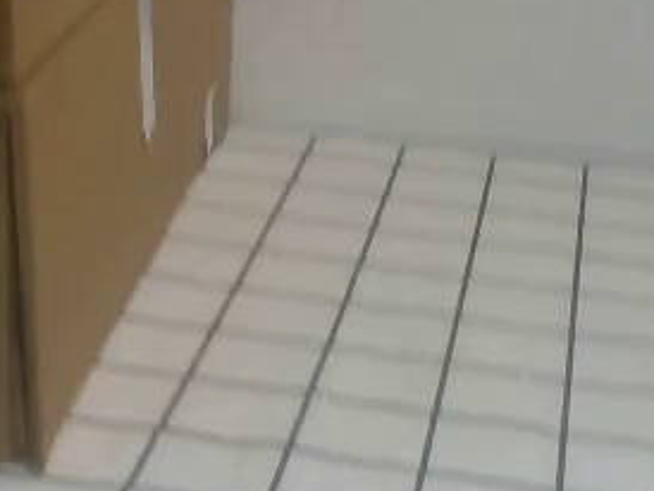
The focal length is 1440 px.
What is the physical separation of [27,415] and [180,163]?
213mm

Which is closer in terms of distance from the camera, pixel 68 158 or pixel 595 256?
pixel 68 158

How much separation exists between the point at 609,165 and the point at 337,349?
242 mm

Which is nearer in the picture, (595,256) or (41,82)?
(41,82)

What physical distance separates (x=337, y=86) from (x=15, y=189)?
0.34 meters

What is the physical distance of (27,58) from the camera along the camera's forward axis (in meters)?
0.42

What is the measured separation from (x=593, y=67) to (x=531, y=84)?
3.1cm

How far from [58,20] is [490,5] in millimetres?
320

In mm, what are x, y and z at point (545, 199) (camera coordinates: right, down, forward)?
(106, -22, 705)

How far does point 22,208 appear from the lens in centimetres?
43.2

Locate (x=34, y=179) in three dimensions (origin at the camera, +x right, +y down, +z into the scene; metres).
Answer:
(-0.088, -0.020, 0.435)

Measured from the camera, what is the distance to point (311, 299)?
1.967ft

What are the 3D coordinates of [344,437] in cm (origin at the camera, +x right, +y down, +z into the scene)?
(0.6, 6.8, 50.8)

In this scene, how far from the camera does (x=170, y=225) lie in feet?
2.15

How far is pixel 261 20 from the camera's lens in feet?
2.43

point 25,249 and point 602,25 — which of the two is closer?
point 25,249

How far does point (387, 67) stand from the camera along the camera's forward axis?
2.434 ft

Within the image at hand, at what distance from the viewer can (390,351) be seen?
565 millimetres

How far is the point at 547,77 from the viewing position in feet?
2.40

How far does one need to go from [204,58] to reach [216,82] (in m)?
0.04

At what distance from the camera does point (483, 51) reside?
73.1 cm
